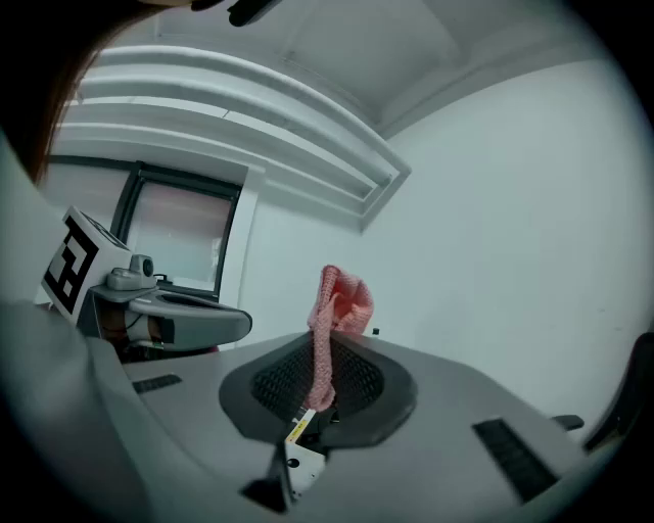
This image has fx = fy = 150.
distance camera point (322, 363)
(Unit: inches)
The depth of point (322, 363) is 3.8 in.
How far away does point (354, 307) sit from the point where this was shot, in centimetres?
The range from the camera to point (354, 307) is 11.1 cm.
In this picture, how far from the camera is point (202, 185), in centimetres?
Point (202, 185) appears at a camera distance of 91.9 cm.
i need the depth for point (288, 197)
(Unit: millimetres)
The z-distance from the camera to point (288, 197) is 1077 mm.
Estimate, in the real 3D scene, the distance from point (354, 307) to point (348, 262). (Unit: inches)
Measured point to point, point (354, 307) and point (348, 262) are 49.0 in apart.
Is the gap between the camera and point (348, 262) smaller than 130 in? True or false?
True
